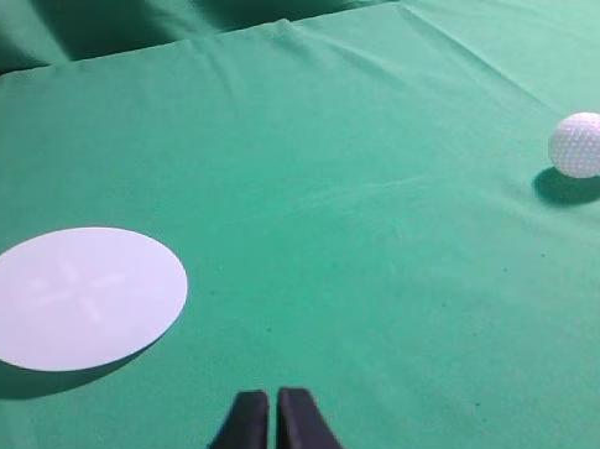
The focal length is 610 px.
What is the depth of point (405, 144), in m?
0.446
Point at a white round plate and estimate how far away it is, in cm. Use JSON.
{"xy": [74, 299], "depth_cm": 33.6}
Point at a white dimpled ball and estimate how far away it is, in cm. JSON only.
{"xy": [587, 141], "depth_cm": 36.2}
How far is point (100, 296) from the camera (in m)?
0.338
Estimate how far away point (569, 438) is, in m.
0.249
